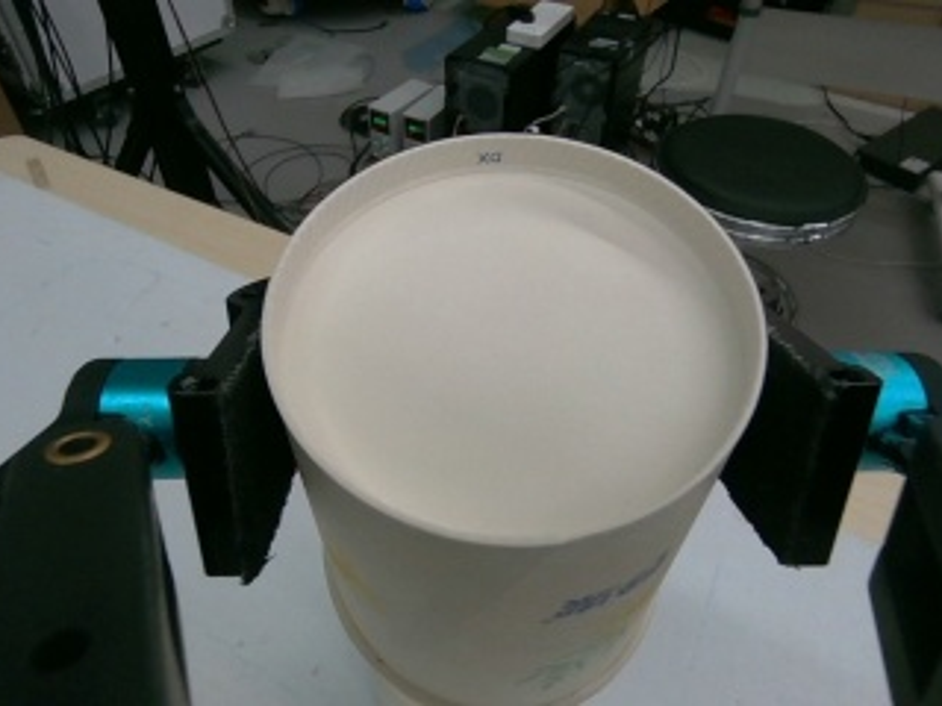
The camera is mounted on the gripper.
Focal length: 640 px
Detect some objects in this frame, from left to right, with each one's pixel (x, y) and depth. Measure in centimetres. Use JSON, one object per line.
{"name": "black tripod", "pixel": [163, 125], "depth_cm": 134.5}
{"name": "black power supply box", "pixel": [496, 83], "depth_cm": 142.7}
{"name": "black power supply box", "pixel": [599, 72], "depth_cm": 150.4}
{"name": "black round stool", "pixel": [775, 180], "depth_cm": 93.6}

